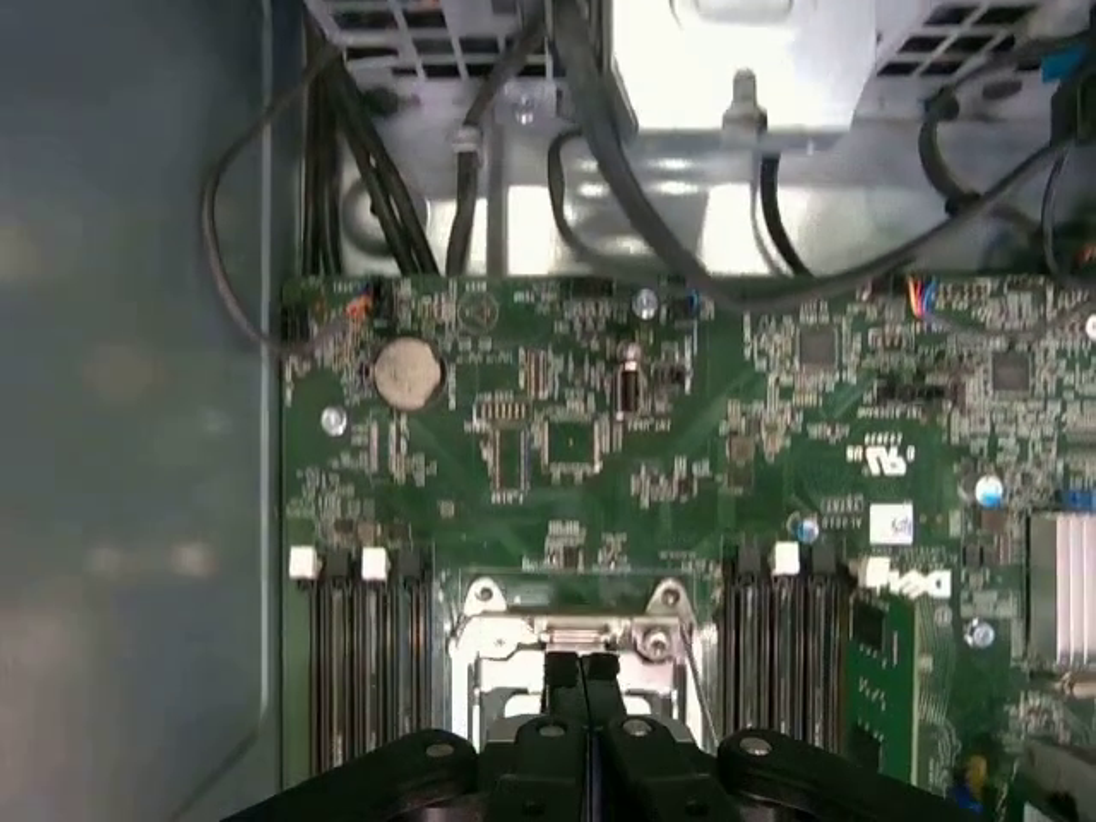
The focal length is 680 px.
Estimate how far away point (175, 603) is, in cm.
15.5
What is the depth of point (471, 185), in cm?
21.9
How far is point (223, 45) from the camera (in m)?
0.174
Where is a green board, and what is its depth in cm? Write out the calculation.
Pixel: (584, 440)
Edges: (285, 542), (1028, 542)
Size in pixels = 1028 − 285 = 743 px
Physical size ≈ 22.5 cm
Distance = focal length × physical size ÷ size in pixels = 680 × 22.5 ÷ 743 = 20.6 cm
